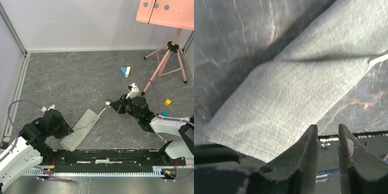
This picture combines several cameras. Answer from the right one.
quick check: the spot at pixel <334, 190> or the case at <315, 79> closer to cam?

case at <315, 79>

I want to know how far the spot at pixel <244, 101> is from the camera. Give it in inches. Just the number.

7.0

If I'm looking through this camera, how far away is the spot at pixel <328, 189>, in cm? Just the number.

31.1

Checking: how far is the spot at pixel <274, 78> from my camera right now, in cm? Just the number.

17.7

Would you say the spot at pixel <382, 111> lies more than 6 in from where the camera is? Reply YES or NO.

YES.

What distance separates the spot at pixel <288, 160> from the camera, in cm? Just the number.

8.5

